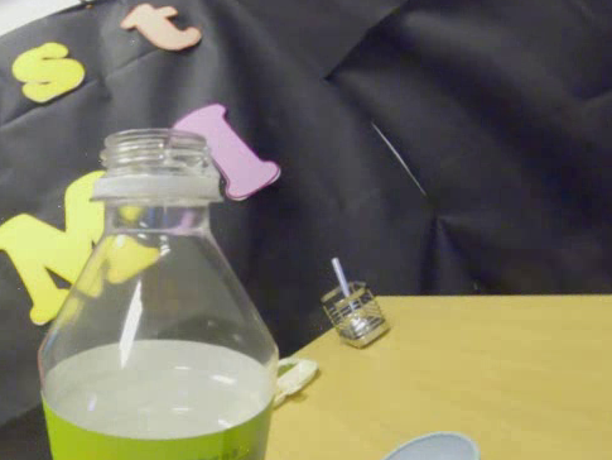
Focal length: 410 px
Let me know the depth of the spot at (97, 296). Reply in plain English.
Answer: That's 0.086 m.
Guess how far the spot at (235, 263) is from the lens. Reply in plain English.
Answer: Around 0.893 m.
which one is more distant the spot at (308, 192) or the spot at (75, 216)
Reply in plain English.
Answer: The spot at (308, 192) is farther.
Which of the spot at (472, 201) and the spot at (313, 431) is at the greater distance from the camera? Reply in plain English.
Answer: I think the spot at (472, 201).
